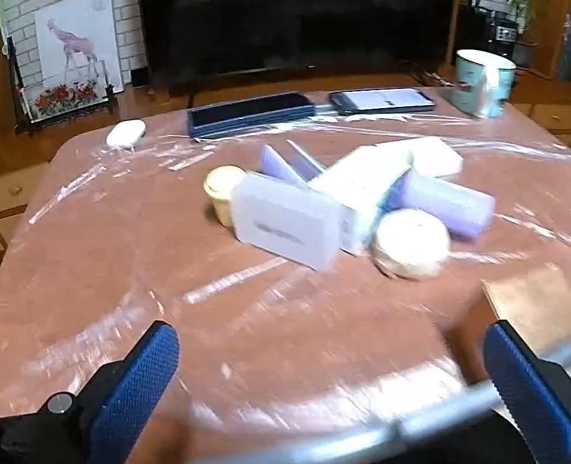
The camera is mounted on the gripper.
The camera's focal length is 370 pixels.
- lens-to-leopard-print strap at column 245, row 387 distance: Leopard-print strap not visible.
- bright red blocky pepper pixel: No bright red blocky pepper visible.
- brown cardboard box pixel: column 530, row 309
